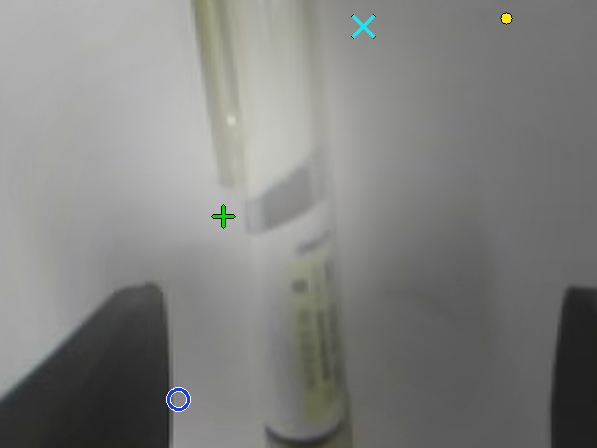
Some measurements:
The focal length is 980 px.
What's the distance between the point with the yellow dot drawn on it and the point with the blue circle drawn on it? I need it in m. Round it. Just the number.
0.07
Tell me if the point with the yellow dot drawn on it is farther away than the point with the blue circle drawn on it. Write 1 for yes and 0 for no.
0
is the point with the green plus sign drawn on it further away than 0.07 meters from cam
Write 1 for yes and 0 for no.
1
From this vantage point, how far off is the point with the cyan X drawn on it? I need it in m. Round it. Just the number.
0.13
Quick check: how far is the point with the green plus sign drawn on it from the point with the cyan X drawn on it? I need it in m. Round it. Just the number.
0.03
